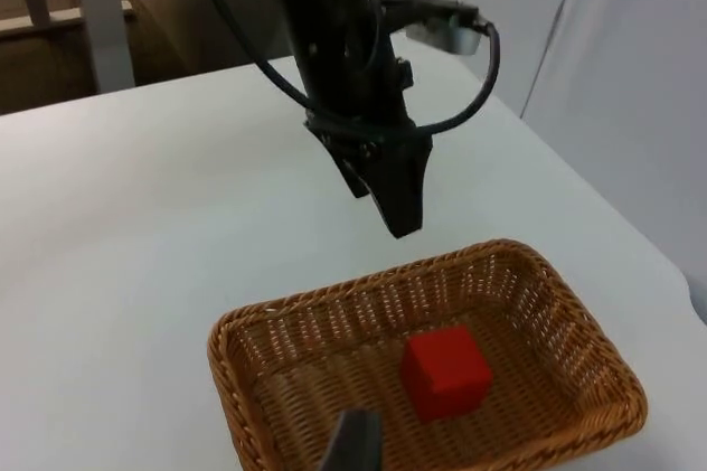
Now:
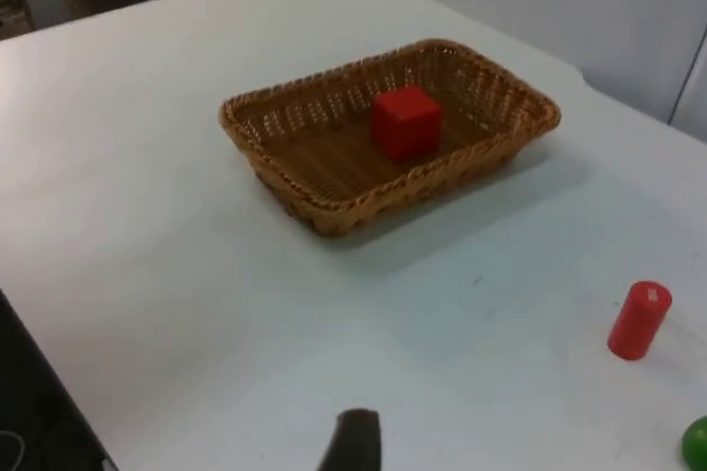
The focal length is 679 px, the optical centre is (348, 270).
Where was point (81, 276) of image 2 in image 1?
out of view
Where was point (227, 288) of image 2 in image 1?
out of view
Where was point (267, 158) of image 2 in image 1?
[249, 432]
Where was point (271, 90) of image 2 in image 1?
[285, 302]
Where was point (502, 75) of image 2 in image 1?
[583, 325]
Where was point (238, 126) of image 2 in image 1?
[226, 366]
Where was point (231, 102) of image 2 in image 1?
[229, 319]
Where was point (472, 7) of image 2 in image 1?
[573, 153]
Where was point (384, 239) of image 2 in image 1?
out of view
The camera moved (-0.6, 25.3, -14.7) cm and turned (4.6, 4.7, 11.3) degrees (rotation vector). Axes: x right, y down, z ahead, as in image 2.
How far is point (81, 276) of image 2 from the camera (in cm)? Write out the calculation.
In image 1: out of view, so can't triangulate
Estimated depth ≈ 55.9 cm
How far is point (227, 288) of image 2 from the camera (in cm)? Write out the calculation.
In image 1: out of view, so can't triangulate
Estimated depth ≈ 55.7 cm
